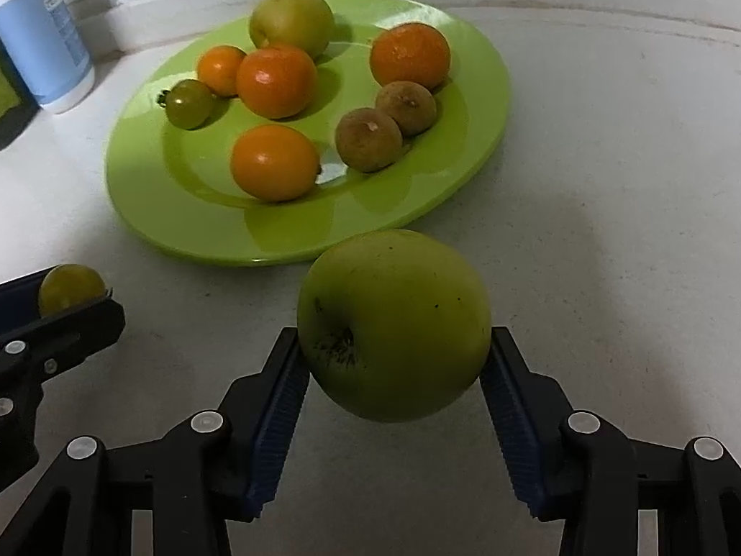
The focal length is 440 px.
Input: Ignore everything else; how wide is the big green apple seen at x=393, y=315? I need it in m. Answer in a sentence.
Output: A grasp on the big green apple seen at x=393, y=315 requires a jaw opening of about 0.046 meters.
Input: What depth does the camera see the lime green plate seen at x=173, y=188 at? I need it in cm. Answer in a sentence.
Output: The lime green plate seen at x=173, y=188 sits 19.2 centimeters from the camera.
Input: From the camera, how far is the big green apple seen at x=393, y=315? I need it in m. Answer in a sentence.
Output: The camera is separated from the big green apple seen at x=393, y=315 by 0.092 meters.
